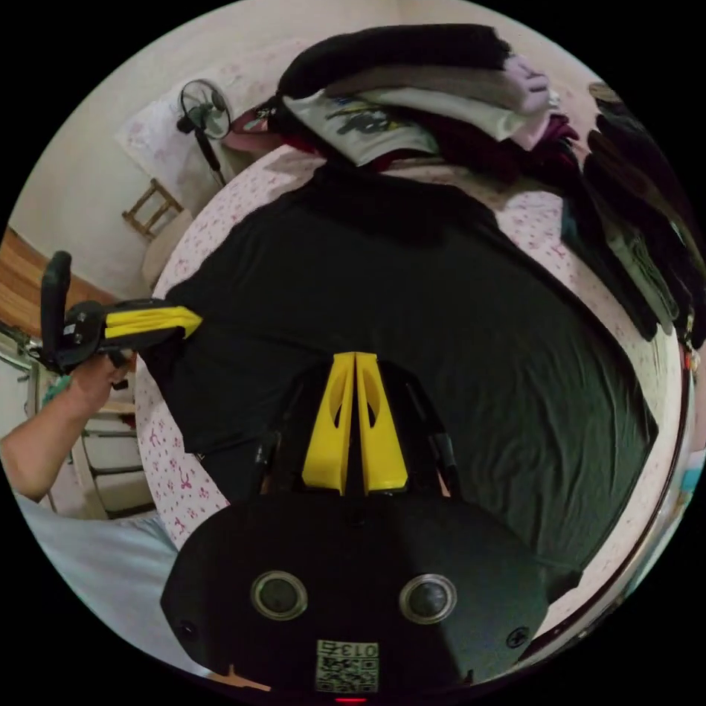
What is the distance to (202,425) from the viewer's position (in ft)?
0.59

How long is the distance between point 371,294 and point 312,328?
6.3cm

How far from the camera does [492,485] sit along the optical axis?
0.13m

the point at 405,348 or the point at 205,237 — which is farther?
the point at 205,237

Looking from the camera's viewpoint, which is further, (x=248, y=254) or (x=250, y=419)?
(x=248, y=254)

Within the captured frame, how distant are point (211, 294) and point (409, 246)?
0.24m

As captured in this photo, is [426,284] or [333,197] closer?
[426,284]

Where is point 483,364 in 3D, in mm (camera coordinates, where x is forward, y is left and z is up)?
(160, -113, -9)

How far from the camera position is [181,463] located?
181 mm

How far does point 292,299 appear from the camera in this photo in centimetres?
20.1

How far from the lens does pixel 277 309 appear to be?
7.90 inches

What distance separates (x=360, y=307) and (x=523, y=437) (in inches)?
7.54

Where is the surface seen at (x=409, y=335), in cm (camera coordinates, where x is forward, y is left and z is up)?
(17.6, -4.9, 1.5)

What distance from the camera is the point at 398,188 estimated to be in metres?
0.20

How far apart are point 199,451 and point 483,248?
1.234ft

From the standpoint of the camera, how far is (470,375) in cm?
16.0

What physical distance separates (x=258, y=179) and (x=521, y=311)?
1.557 feet

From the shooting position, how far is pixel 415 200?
202mm

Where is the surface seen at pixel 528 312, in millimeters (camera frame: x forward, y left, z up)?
(163, -176, 42)

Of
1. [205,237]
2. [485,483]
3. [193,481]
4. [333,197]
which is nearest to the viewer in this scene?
[485,483]

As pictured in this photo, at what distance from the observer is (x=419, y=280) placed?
0.19 metres

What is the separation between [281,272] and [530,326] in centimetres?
26.6

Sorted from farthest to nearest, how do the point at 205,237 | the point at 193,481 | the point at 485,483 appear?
1. the point at 205,237
2. the point at 193,481
3. the point at 485,483
